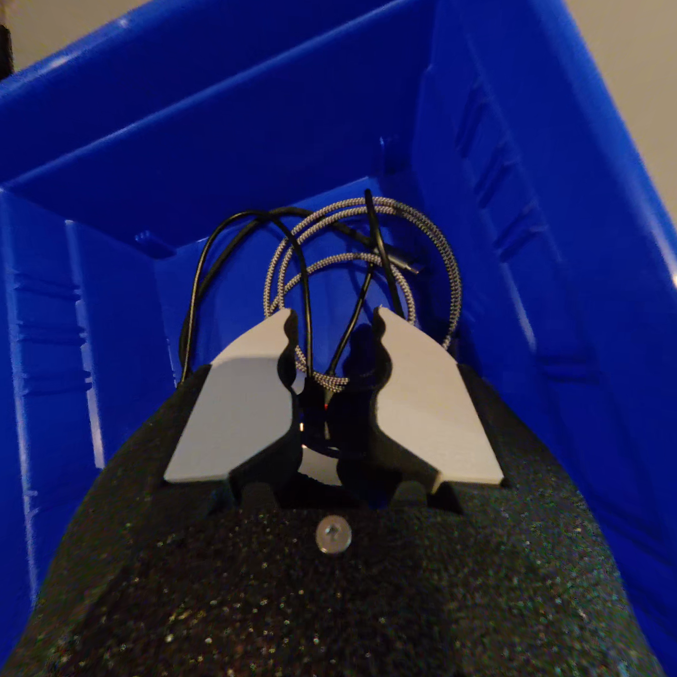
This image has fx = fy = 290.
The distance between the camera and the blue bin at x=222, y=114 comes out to 12.4 centimetres.
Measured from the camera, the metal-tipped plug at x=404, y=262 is 15.4 centimetres away.
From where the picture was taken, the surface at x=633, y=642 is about 4.3 centimetres away.
